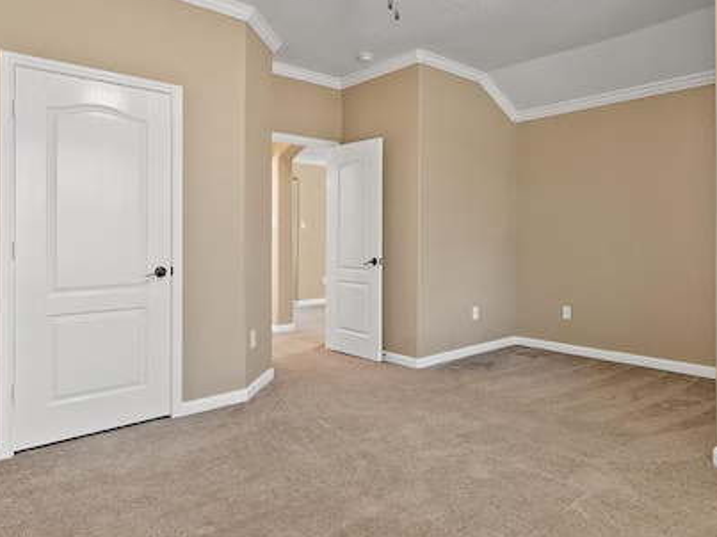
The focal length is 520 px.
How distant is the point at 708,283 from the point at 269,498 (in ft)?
12.4

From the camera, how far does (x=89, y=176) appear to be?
10.8 feet

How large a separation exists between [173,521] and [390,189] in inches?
130

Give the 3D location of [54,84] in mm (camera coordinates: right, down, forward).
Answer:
(-1676, -1043, 3149)

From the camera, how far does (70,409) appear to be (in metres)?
3.31

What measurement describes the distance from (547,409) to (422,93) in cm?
285

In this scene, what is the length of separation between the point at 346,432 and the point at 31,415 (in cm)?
171

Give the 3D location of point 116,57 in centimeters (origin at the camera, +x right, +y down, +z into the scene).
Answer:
(-145, -130, 336)

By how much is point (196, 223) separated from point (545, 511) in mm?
2735

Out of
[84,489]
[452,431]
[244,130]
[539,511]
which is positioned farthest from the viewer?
[244,130]

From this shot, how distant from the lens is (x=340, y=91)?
17.8ft

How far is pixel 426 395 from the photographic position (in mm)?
3914

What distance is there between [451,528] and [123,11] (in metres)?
3.43

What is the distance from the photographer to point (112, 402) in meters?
3.46

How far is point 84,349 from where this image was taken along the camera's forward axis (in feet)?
11.0

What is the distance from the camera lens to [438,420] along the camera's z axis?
340 centimetres

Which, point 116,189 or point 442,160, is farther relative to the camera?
point 442,160

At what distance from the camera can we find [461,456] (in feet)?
9.36

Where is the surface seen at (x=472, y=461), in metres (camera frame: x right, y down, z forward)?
(0.62, 1.02, 2.78)

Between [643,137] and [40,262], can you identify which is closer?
[40,262]

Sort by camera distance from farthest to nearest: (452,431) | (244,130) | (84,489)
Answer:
(244,130), (452,431), (84,489)

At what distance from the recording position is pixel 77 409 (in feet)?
10.9
